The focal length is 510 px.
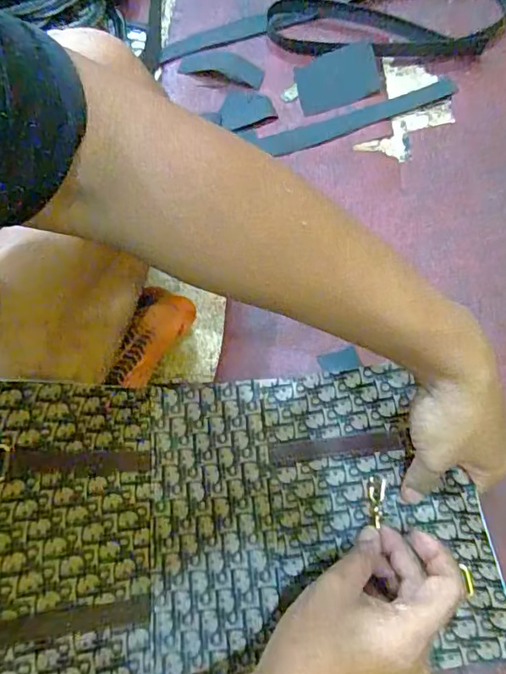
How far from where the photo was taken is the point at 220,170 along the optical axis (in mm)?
229

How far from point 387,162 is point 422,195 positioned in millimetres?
53

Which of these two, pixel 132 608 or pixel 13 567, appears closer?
pixel 13 567

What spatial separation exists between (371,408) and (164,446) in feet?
0.566

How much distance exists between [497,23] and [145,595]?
67.3cm

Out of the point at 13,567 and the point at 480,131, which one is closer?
the point at 13,567

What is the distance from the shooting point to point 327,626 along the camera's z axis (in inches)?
12.35

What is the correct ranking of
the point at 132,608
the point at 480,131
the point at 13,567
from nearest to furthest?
the point at 13,567 → the point at 132,608 → the point at 480,131

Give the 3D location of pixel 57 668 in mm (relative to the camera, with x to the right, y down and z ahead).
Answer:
(-120, 204, 338)

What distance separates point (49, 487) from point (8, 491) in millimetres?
29

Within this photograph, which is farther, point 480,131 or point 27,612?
point 480,131

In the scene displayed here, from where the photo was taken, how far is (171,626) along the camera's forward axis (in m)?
0.392

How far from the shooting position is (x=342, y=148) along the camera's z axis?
1.794 ft

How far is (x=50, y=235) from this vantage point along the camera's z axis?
0.326 metres

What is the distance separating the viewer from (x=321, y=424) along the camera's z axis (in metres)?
0.428

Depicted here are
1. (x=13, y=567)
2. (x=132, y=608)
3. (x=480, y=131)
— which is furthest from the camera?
(x=480, y=131)

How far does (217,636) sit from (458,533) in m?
0.190

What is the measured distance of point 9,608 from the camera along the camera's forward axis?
33.9cm

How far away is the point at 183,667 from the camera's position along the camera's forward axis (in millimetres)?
384

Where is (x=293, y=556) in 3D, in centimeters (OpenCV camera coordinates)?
(3.3, 16.4, 40.2)

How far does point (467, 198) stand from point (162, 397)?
0.360m

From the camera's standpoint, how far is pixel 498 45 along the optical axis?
55.4 centimetres

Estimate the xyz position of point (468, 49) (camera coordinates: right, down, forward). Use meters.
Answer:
(0.248, -0.333, 0.556)
